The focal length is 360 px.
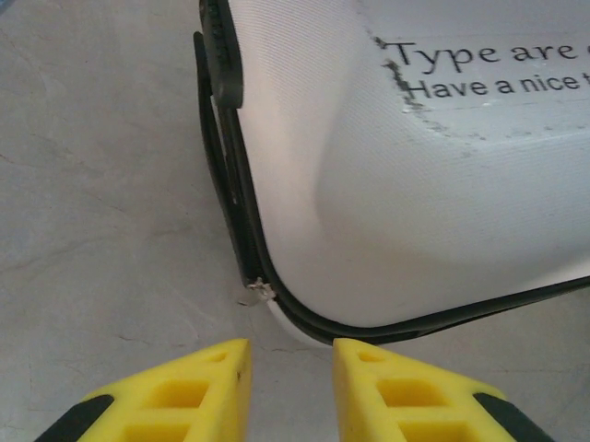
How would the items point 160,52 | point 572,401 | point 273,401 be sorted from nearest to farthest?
point 273,401, point 572,401, point 160,52

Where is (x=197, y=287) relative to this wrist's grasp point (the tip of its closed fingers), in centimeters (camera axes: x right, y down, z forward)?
(-7.2, 1.5, 18.6)

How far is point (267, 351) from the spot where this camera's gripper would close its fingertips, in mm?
185

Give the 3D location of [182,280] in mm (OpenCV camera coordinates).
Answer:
(-82, 45, 279)

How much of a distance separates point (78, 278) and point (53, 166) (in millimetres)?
104

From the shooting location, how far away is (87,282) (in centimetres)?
26.6

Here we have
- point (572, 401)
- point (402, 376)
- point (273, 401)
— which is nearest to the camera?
point (402, 376)

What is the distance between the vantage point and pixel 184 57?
1.247ft

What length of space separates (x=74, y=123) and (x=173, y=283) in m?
0.176

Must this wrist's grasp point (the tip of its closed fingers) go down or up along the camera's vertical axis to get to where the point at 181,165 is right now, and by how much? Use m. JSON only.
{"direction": "up", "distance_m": 0.086}

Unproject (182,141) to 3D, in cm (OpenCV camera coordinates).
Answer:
(-9.9, -7.5, 33.4)

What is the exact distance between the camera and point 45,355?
9.46 inches

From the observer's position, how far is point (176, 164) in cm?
32.2

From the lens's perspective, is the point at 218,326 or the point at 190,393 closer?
the point at 190,393

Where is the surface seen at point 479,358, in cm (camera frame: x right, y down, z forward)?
(15.6, 11.2, 29.4)

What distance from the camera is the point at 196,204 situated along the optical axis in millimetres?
309

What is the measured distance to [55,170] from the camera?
0.299 m

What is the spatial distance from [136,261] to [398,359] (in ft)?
0.809

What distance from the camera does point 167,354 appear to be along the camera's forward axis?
0.254 m

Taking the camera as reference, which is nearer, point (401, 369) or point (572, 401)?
point (401, 369)

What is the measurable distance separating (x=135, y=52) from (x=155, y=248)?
221 mm

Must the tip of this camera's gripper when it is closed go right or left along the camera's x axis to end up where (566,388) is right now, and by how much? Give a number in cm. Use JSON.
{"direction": "right", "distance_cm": 22.8}

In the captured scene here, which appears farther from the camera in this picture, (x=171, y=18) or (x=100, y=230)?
(x=171, y=18)

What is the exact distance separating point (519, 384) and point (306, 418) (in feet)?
0.586

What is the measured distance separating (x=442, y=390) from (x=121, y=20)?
1.502 feet

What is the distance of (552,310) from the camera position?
1.070ft

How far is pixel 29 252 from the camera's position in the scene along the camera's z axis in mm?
267
